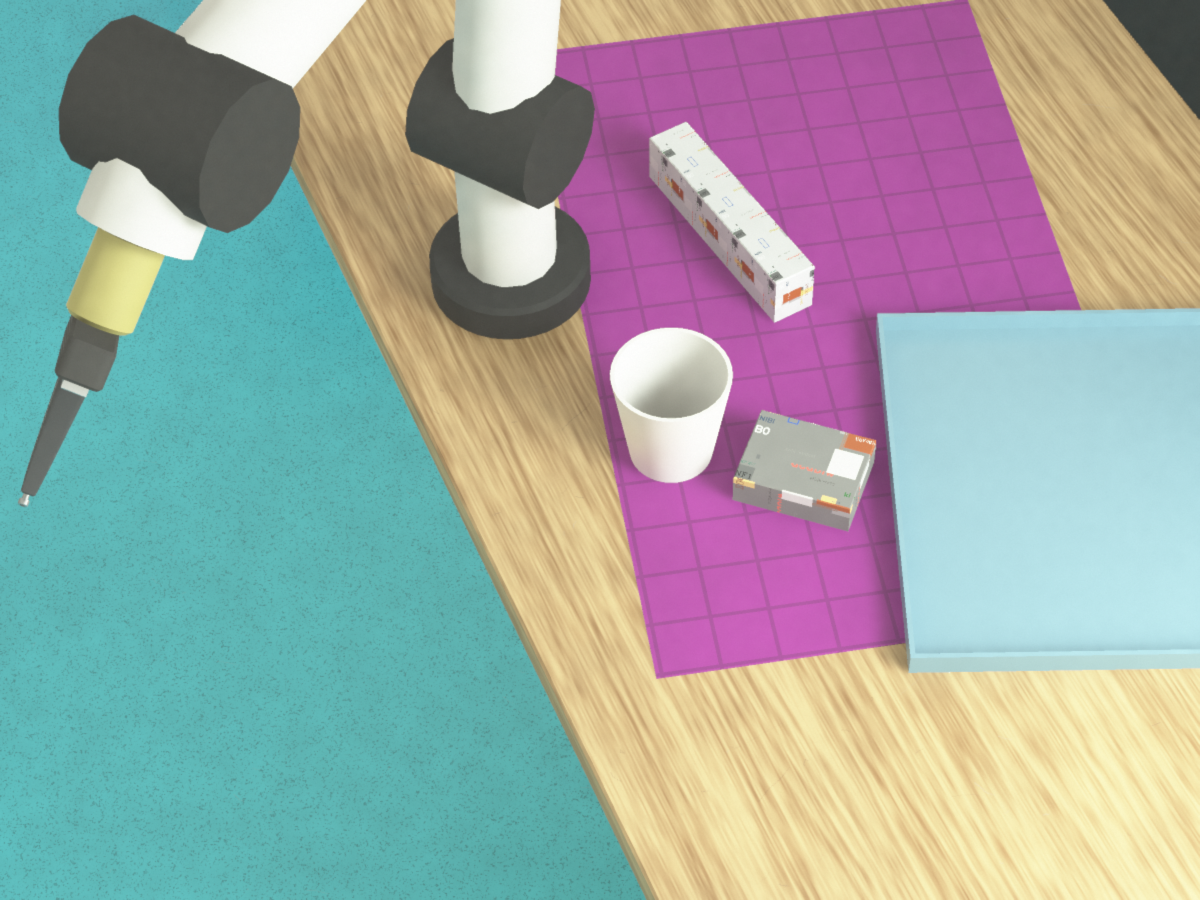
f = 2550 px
The cup at [671, 390] lies at roughly 188 centimeters from the camera.
The point at [524, 257] is at a depth of 191 centimeters.
Judging by eye, the box at [804, 470] is 183 centimeters from the camera.
The point at [604, 128] has a depth from the camera of 209 centimeters.
The point at [1105, 124] sits 208 centimeters from the camera.
